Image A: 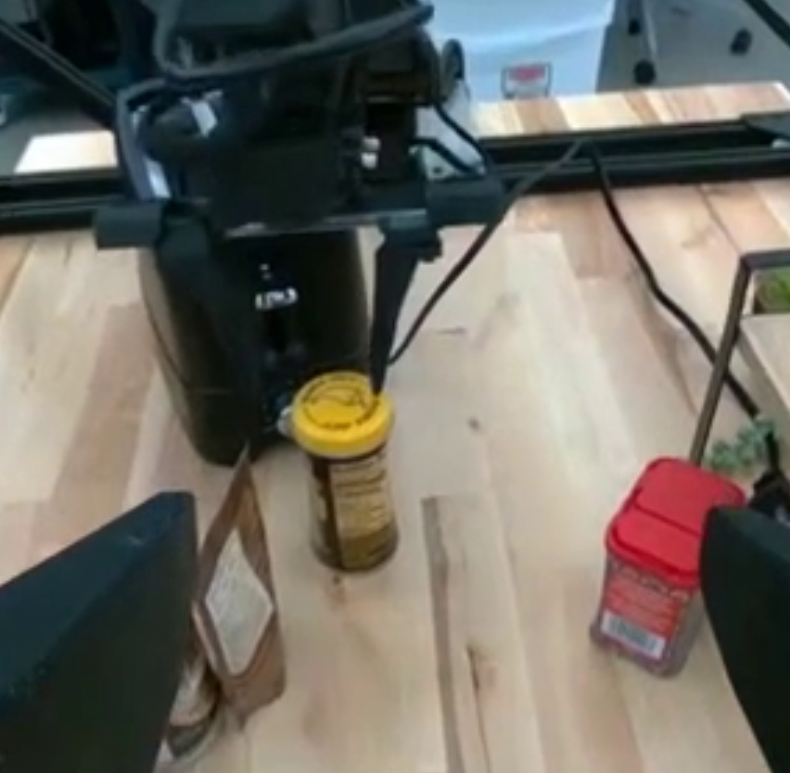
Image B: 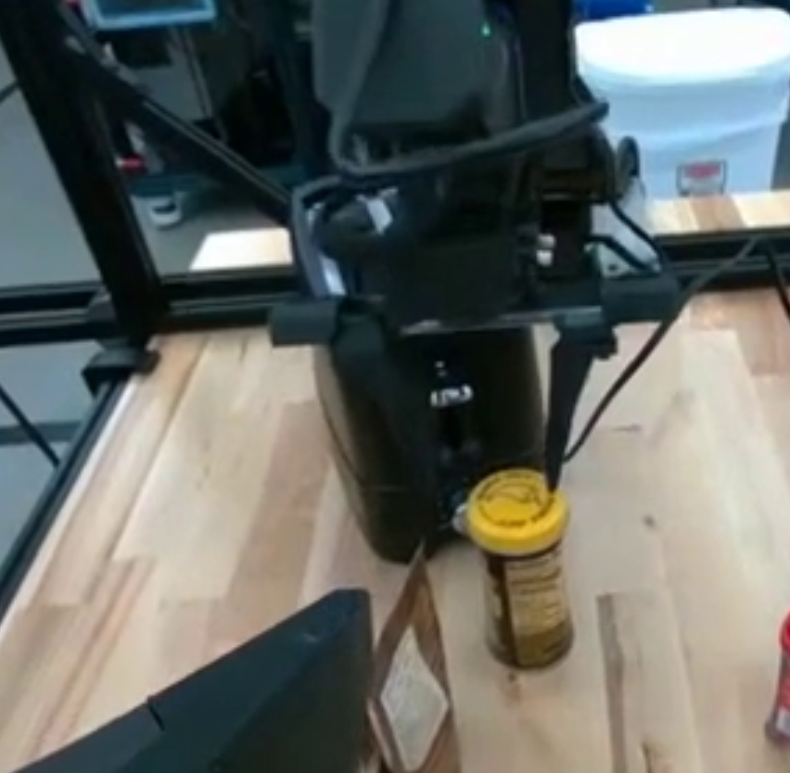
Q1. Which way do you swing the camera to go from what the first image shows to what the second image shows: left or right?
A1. Left.

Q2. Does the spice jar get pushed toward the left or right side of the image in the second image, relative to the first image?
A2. Right.

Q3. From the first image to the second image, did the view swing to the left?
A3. Yes.

